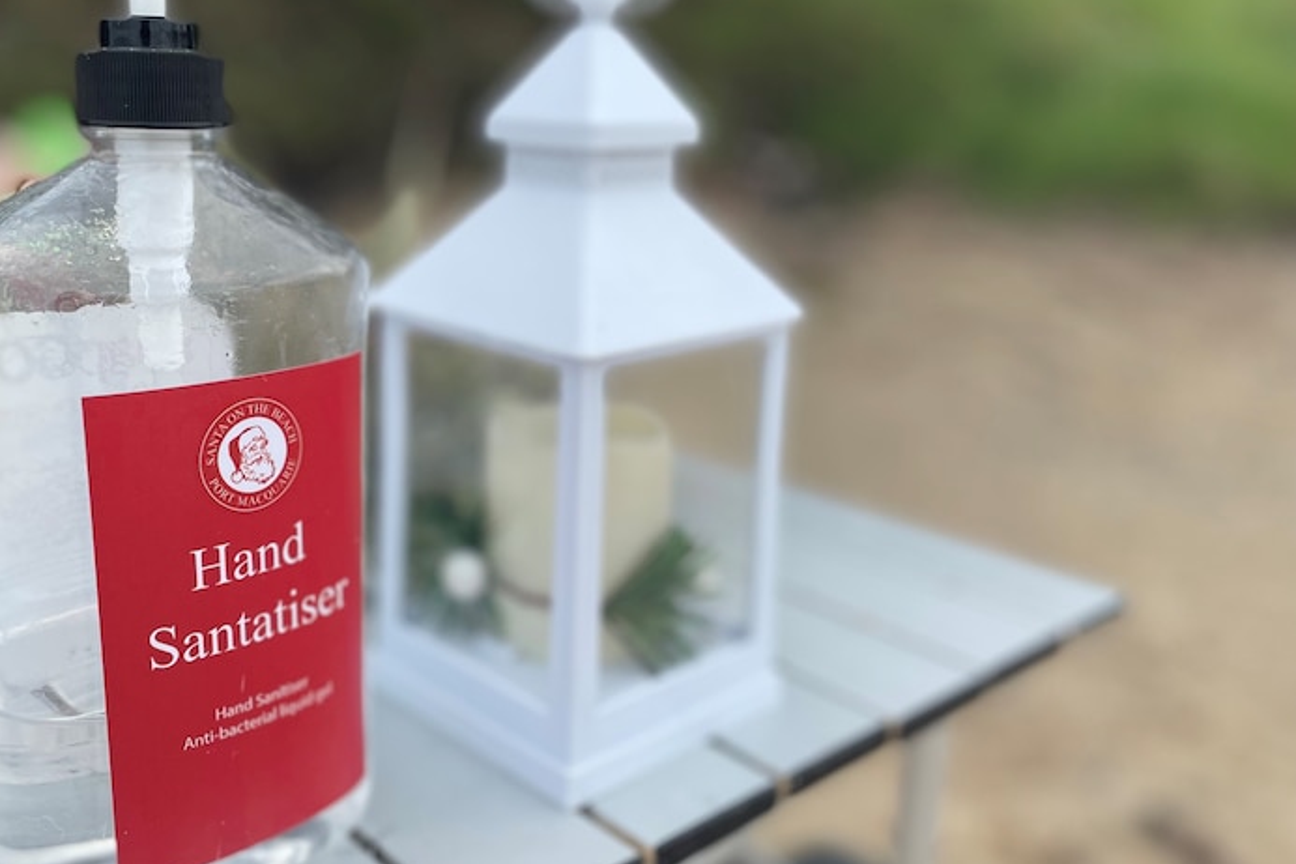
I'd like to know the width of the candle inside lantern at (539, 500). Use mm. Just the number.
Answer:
47
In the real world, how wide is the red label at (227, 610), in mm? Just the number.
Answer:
56
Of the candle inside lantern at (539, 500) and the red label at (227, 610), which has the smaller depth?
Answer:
red label
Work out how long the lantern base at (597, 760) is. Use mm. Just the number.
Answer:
104
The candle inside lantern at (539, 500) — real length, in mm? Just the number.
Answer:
67
